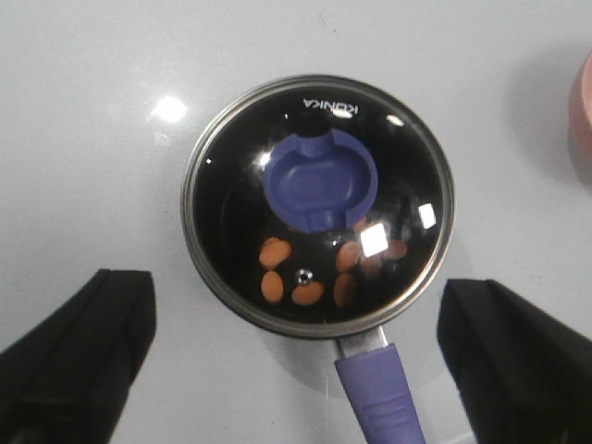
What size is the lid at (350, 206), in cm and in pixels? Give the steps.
Physical size ~ 17.0 cm
Endpoints: (182, 206), (452, 206)
Size in pixels = 452 - 182 = 270 px
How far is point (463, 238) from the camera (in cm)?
36.5
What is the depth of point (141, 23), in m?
0.416
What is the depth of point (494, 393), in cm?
7.9
